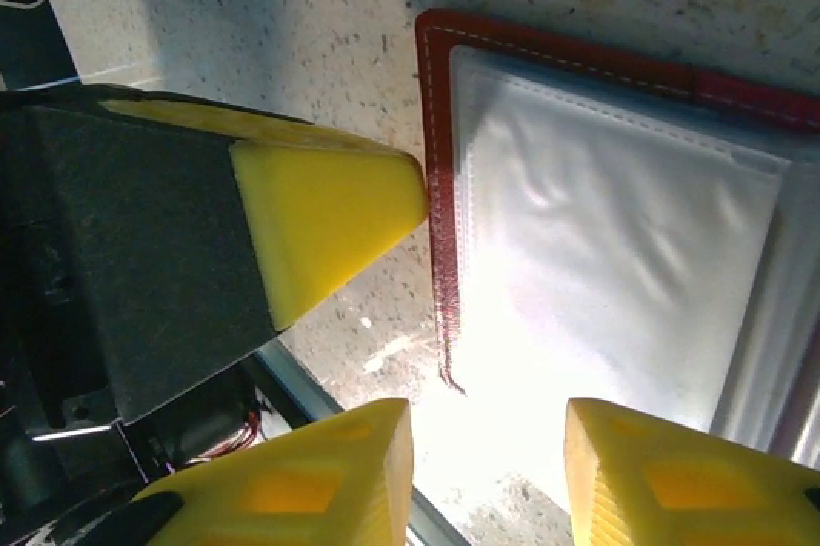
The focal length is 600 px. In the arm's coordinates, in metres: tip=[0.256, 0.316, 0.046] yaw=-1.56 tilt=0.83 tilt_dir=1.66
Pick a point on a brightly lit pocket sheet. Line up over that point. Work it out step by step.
Brightly lit pocket sheet: at (600, 245)
Going straight down, the gripper lands at: (585, 353)
Offset right in the picture ≈ 0.001 m
Offset up in the picture ≈ 0.024 m
Picture right, in the arm's axes = (cos(yaw), sin(yaw)) = (cos(-1.56), sin(-1.56)) = (0.011, -1.000)
Picture up, in the arm's axes = (-sin(yaw), cos(yaw)) = (1.000, 0.011)
Move = offset right × picture right + offset up × picture up = 0.001 × (0.011, -1.000) + 0.024 × (1.000, 0.011) = (0.024, -0.001) m
New position = tip + move = (0.256, 0.316) + (0.024, -0.001) = (0.280, 0.315) m
Distance to move = √(0.024² + (-0.001)²) = 0.024 m
Already lined up (within 0.02 m)? 0.024 ≥ 0.02, so no
